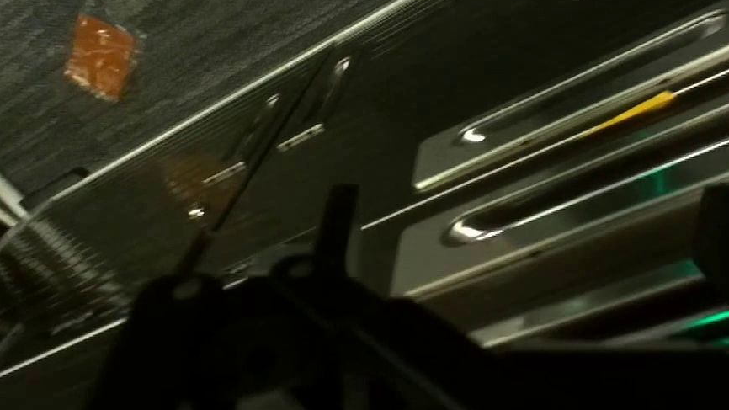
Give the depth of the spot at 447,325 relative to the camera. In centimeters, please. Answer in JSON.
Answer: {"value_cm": 9.2}
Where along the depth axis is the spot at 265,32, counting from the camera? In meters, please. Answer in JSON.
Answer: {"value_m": 1.248}
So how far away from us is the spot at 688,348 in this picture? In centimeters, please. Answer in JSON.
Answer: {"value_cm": 9.4}
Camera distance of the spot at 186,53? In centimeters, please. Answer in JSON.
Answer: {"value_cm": 130.2}
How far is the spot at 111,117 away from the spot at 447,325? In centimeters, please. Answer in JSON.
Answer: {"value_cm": 145.3}
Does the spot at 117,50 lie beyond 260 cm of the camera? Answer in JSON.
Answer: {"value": false}
